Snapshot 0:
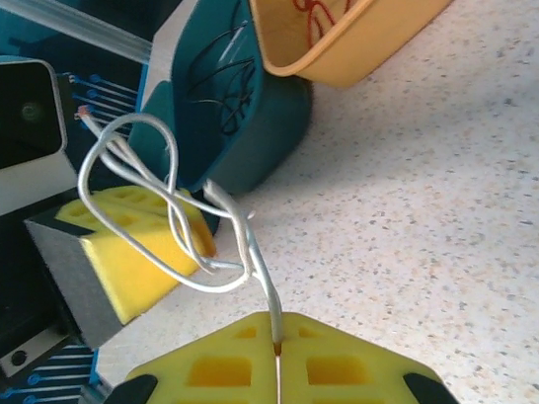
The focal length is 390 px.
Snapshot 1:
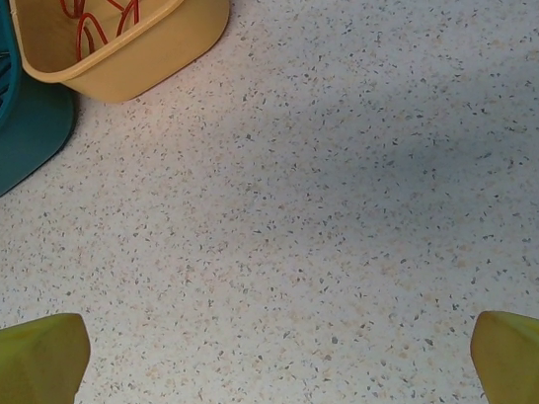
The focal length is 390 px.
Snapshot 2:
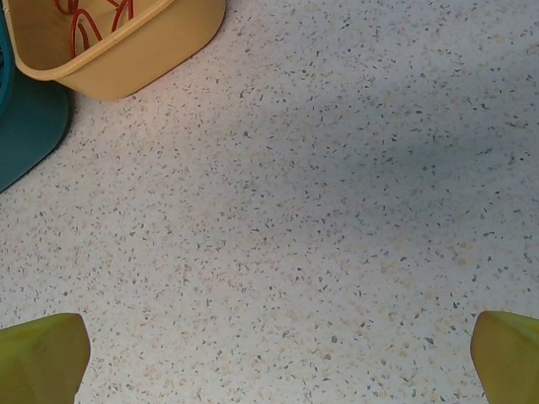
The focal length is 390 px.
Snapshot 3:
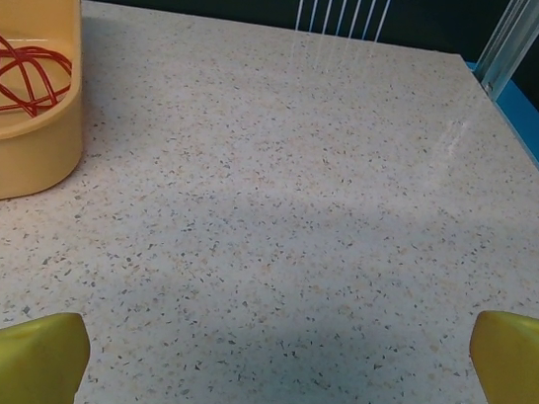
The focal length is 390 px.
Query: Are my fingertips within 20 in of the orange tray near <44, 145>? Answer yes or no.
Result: Yes
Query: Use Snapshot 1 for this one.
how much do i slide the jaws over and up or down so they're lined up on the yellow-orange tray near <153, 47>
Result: 3.4 in left and 1.7 in up to line up with the yellow-orange tray near <153, 47>.
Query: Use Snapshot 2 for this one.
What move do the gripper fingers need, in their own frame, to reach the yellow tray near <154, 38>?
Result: To get to the yellow tray near <154, 38>: 3.3 in left, 1.9 in up and 8.3 in forward.
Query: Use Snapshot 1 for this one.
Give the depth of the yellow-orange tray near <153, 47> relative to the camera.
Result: That's 10.6 in.
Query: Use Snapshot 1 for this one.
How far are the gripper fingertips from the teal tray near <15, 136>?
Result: Close to 11.1 in.
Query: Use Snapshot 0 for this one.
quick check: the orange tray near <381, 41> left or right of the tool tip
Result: right
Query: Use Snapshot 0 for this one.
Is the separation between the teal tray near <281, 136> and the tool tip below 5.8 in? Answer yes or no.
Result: No
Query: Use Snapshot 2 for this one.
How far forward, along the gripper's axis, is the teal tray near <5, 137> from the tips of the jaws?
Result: The teal tray near <5, 137>: 7.8 in.
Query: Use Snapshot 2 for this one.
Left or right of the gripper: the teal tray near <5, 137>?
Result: Easy: left.
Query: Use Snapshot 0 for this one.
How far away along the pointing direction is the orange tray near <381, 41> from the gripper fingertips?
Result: Roughly 8.4 in ahead of the tips.
